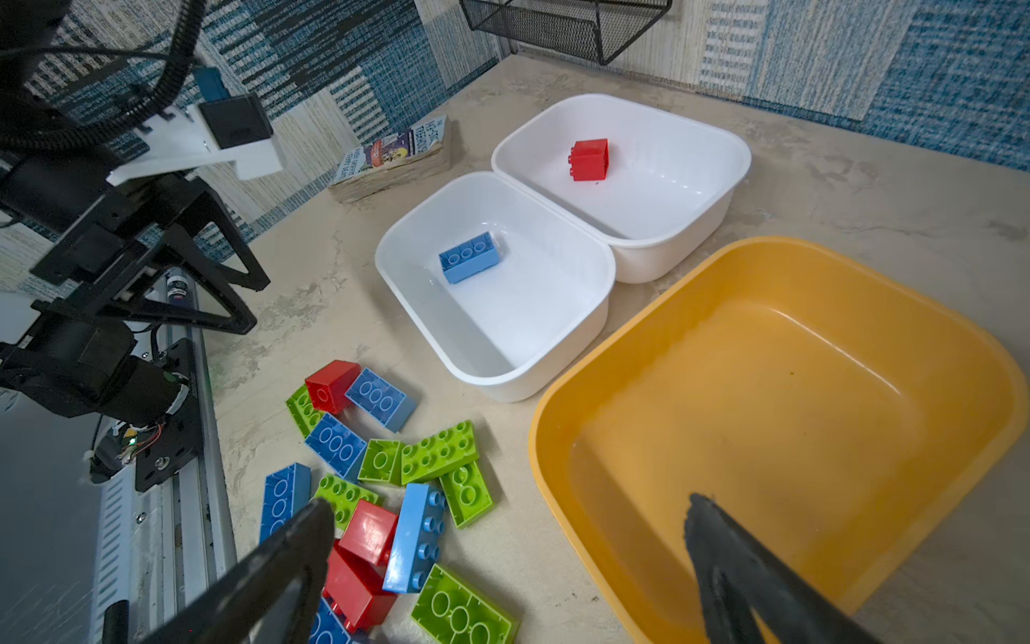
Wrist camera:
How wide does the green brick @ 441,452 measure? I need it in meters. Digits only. 0.032
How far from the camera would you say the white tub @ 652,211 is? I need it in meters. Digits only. 0.391
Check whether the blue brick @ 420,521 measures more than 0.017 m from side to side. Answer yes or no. Yes
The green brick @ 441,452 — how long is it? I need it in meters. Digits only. 0.065
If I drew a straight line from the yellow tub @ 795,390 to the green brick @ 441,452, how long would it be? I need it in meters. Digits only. 0.267
